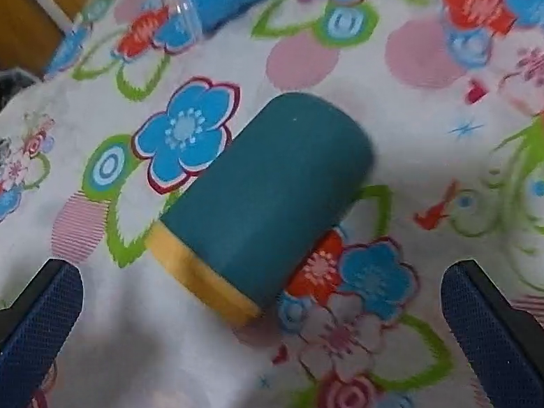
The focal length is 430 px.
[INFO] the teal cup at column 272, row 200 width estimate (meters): 0.062
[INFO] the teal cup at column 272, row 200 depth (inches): 7.3
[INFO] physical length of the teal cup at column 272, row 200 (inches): 4.3
